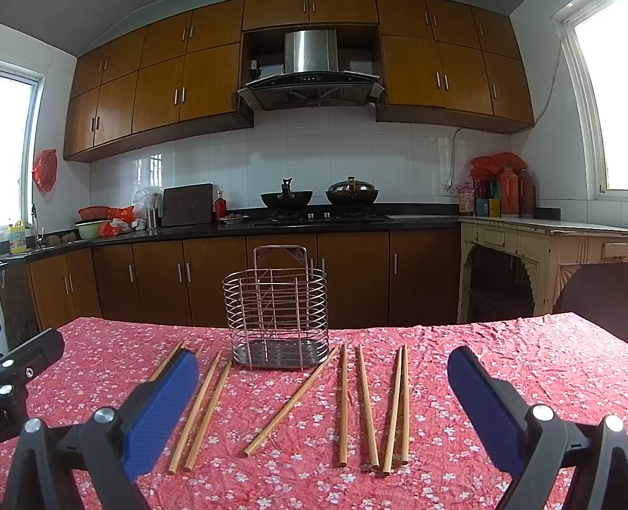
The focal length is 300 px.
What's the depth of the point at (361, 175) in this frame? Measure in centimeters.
Around 202.8 cm.
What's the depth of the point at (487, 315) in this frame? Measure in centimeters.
Around 116.9 cm.
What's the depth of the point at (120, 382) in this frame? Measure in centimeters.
Around 34.3 cm.
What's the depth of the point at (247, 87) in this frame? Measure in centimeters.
Around 155.4 cm.
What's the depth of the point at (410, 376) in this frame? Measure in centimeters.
Around 37.3 cm.
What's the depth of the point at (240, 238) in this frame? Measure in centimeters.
Around 155.6 cm.
